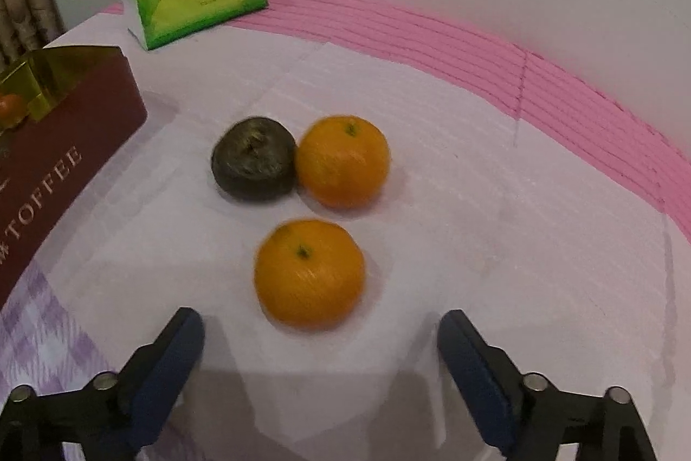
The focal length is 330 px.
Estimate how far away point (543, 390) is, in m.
0.060
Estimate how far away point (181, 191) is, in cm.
15.2
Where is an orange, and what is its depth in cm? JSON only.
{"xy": [308, 280], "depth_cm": 9.7}
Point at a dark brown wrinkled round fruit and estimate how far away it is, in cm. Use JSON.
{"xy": [253, 157], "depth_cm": 13.6}
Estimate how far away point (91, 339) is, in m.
0.108
